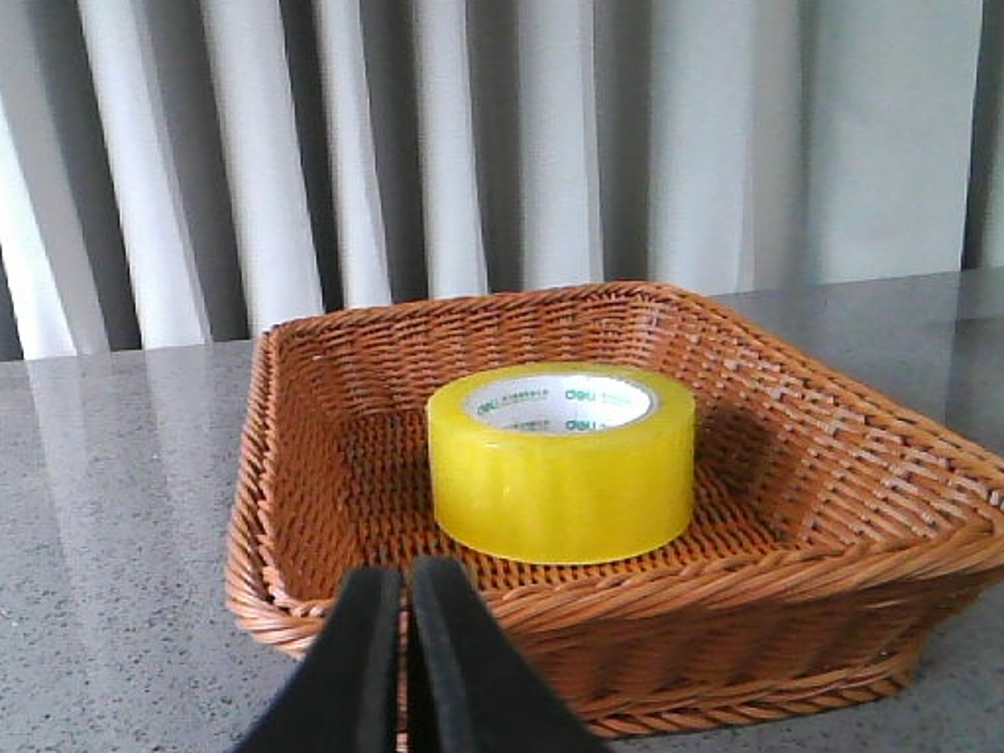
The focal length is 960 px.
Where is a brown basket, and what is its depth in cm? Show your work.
Location: (853, 521)
Endpoints: (249, 410), (974, 596)
Apparent size = √((974 − 249)² + (596 − 410)²) = 748 px
Real size ≈ 26.4 cm
Distance from the camera = focal length × real size / apparent size = 960 × 26.4 / 748 = 33.9 cm
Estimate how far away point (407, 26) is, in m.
0.713
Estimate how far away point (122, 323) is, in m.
0.779
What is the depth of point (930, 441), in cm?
32.3
